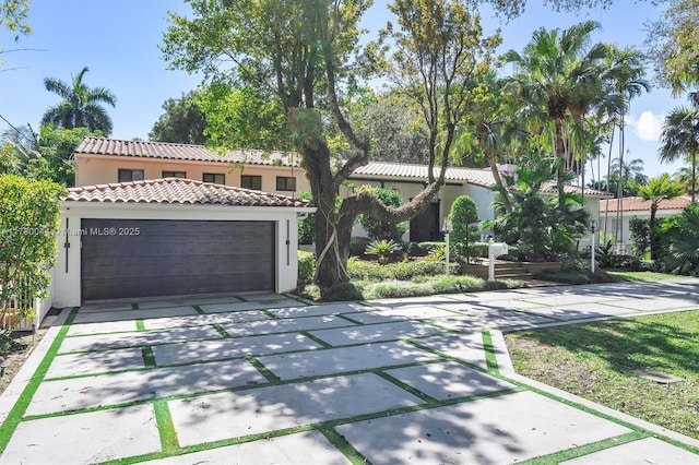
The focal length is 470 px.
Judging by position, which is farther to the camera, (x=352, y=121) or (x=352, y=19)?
(x=352, y=121)

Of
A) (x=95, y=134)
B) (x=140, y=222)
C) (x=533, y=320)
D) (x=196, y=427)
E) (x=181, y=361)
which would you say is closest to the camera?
(x=196, y=427)

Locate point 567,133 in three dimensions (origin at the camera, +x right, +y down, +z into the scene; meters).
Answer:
(9.31, -4.22, 20.06)

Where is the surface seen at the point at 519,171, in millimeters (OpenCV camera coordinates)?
(6474, -2311, 17906)

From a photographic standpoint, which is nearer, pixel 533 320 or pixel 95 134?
pixel 533 320

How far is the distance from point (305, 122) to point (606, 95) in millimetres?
13288

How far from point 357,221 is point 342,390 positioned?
15439 mm

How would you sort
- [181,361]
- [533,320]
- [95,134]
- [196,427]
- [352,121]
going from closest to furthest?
[196,427]
[181,361]
[533,320]
[352,121]
[95,134]

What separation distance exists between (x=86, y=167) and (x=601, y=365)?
19.4 metres

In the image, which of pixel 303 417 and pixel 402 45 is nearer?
pixel 303 417

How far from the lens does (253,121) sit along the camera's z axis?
12562mm

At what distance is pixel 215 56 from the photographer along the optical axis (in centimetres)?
1218

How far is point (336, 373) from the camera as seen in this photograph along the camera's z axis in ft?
18.4

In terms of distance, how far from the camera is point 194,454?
11.7ft

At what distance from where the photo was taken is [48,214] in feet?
22.1

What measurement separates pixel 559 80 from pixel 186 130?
81.7 feet

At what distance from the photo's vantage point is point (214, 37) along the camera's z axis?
11414 millimetres

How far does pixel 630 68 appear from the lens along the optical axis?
58.6ft

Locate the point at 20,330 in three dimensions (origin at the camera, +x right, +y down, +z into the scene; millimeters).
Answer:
(-5452, 1618, 7777)

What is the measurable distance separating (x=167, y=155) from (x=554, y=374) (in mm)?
18320

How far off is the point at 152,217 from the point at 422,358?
775cm

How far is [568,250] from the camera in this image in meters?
17.5

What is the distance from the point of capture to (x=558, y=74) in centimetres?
1775
